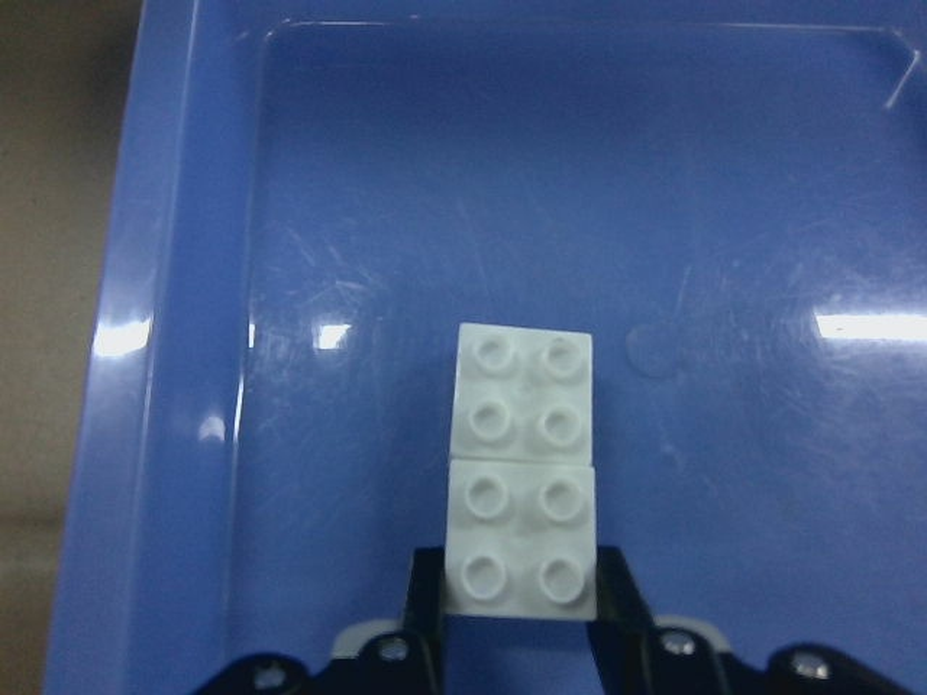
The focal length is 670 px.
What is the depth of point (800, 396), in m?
0.18
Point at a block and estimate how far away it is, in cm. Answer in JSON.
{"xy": [523, 391], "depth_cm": 15.2}
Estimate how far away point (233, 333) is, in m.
0.17
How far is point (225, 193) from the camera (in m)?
0.18
